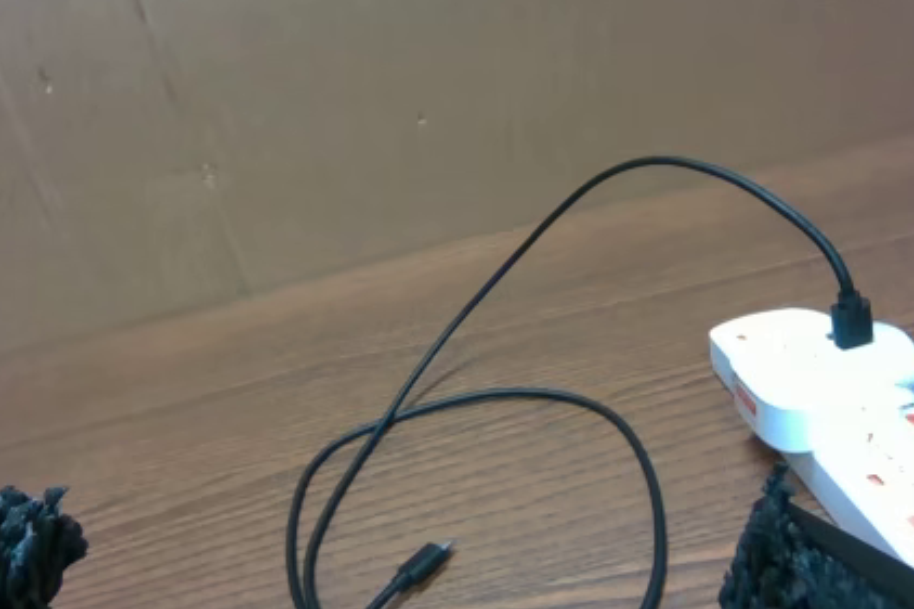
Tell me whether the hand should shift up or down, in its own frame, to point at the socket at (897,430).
Down.
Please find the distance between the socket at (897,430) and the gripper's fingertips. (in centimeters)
28.0cm.
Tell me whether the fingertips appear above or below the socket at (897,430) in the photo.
Below.
